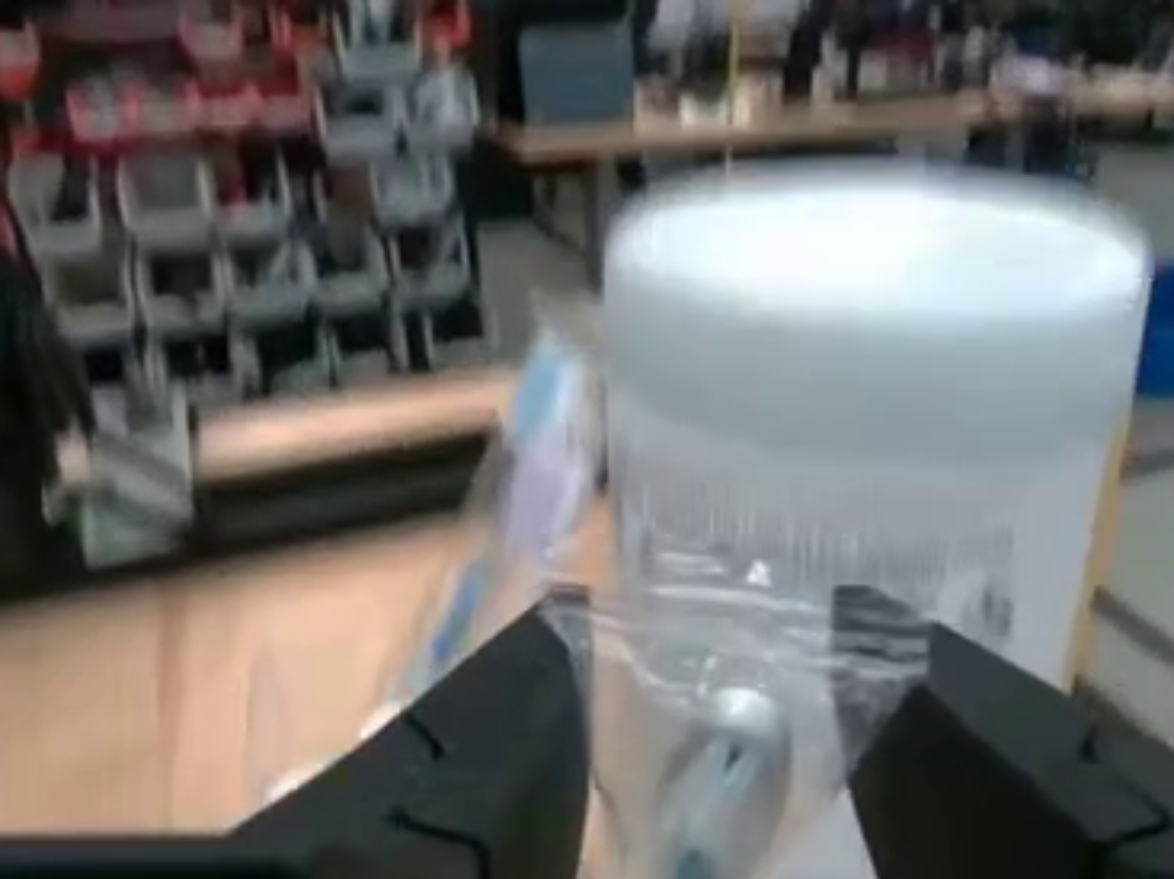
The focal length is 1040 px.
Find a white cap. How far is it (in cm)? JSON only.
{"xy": [878, 311], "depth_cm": 16.4}
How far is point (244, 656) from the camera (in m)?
0.43
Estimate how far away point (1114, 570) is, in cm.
199.9
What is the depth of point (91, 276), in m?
1.91
